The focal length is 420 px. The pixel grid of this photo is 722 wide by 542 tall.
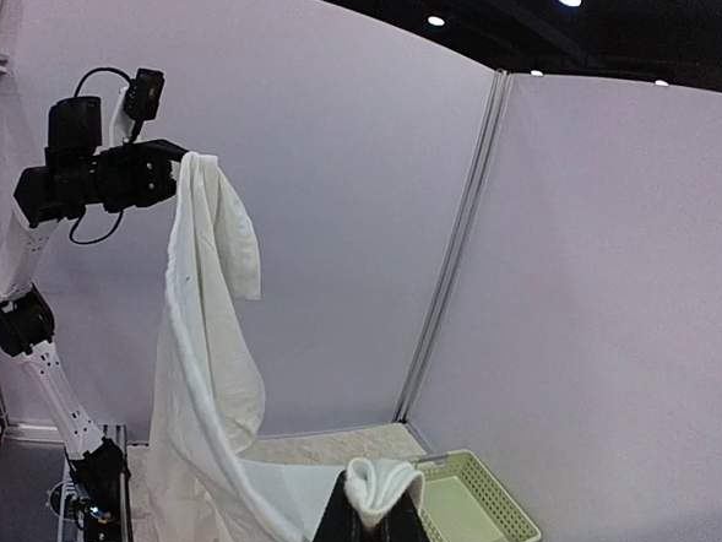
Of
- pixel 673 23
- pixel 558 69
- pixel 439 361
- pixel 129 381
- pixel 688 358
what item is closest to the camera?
pixel 688 358

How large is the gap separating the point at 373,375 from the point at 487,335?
0.315 metres

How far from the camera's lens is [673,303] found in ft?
1.727

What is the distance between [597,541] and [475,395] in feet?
1.417

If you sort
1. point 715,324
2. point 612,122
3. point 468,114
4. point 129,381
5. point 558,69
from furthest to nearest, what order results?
1. point 558,69
2. point 468,114
3. point 129,381
4. point 612,122
5. point 715,324

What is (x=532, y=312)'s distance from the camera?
788 millimetres

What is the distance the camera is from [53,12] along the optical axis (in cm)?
46.0

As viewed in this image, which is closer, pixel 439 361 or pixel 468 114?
pixel 468 114

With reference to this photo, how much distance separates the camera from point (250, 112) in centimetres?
68.1

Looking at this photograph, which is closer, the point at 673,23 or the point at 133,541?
the point at 133,541

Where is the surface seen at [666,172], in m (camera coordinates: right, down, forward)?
(0.495, -0.161, 0.541)

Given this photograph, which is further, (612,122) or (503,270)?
(503,270)

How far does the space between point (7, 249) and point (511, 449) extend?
97.3 centimetres

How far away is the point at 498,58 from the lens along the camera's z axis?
9.859ft

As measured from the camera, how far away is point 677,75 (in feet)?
7.669

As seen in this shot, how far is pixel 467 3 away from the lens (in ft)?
8.656

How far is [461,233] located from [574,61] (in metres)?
3.106

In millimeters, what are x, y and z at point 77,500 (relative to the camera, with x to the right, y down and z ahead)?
(-509, 411, 552)

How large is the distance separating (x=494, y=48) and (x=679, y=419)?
3230 mm

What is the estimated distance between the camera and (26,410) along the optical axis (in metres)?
0.664

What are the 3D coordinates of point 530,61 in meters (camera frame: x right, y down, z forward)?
(1.441, -1.787, 3.070)

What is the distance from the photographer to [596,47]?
275.1cm

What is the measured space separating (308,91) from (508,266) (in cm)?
53.8
